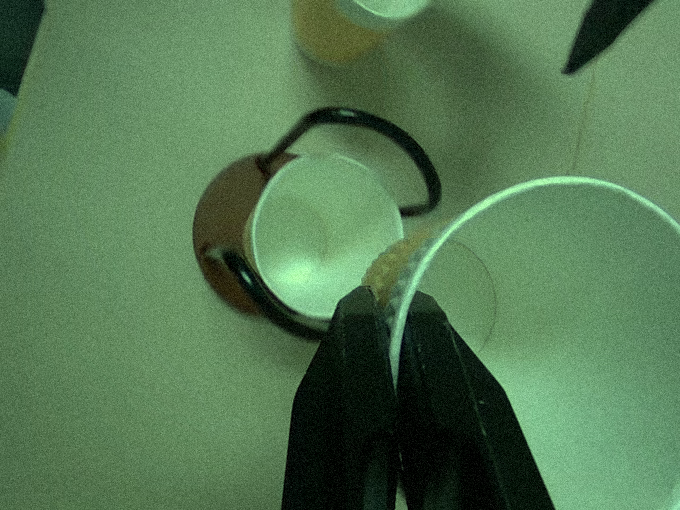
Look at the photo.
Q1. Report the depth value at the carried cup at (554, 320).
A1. Approximately 12.3 centimeters.

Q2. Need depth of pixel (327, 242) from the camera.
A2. Approximately 26.5 centimeters.

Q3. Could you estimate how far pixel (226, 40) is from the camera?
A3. Approximately 26.8 centimeters.

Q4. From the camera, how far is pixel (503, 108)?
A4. Approximately 35.4 centimeters.

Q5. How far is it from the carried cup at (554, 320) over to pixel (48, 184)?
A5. Approximately 25.7 centimeters.

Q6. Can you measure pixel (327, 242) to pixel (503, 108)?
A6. Approximately 20.8 centimeters.

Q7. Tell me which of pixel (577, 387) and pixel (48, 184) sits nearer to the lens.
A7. Pixel (577, 387).

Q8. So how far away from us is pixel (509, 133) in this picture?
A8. Approximately 35.8 centimeters.

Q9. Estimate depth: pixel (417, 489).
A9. Approximately 6.3 centimeters.

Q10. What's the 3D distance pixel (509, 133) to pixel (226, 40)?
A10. Approximately 23.9 centimeters.

